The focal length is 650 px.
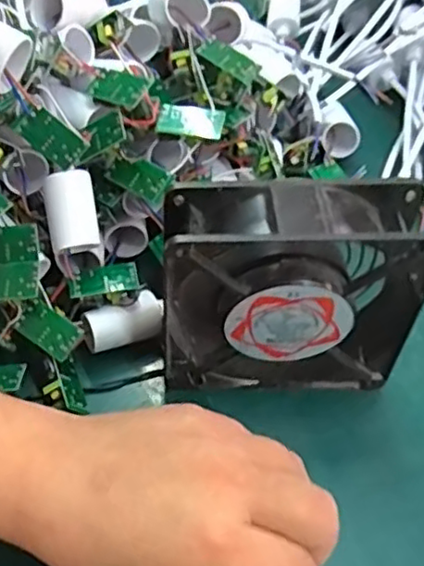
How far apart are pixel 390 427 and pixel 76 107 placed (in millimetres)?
247

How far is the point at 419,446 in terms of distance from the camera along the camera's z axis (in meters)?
0.359

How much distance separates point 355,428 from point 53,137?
222mm

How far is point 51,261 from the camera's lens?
370 mm

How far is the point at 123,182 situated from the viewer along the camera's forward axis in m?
0.376

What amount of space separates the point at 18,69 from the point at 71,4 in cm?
7.5

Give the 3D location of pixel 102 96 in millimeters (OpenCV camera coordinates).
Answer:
(-63, -106, 361)

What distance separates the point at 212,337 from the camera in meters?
0.359

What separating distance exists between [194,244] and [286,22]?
0.372 metres

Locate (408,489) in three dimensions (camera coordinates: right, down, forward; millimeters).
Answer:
(94, 102, 345)

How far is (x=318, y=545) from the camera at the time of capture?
26.4 cm

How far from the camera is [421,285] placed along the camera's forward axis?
0.312m

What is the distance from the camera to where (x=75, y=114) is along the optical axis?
368mm

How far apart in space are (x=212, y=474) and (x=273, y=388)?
12.5 centimetres

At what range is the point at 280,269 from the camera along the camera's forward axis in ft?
1.015

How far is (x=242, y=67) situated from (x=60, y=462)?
25.8 cm

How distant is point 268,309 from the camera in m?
0.316

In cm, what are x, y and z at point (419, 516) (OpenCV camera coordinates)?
(9.7, 11.2, 33.6)
